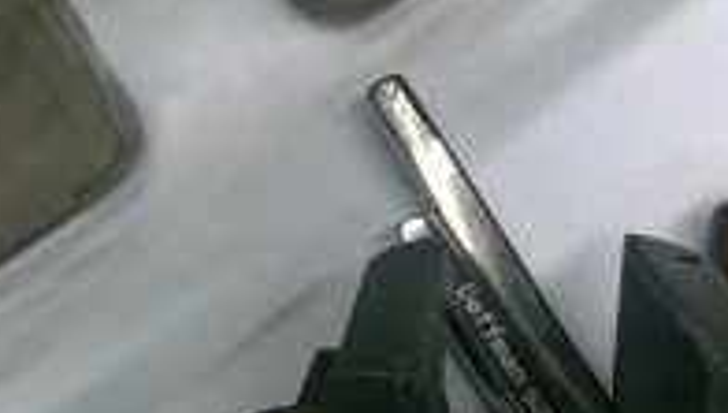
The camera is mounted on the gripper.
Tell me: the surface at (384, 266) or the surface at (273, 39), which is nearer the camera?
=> the surface at (384, 266)
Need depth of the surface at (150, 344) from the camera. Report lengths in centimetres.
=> approximately 11.6cm
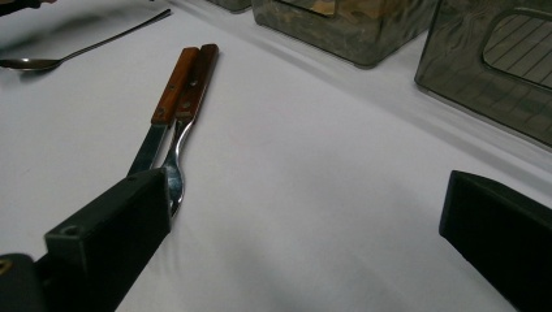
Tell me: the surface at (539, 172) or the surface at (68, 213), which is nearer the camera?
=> the surface at (539, 172)
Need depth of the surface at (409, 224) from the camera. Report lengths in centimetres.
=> approximately 13.6cm
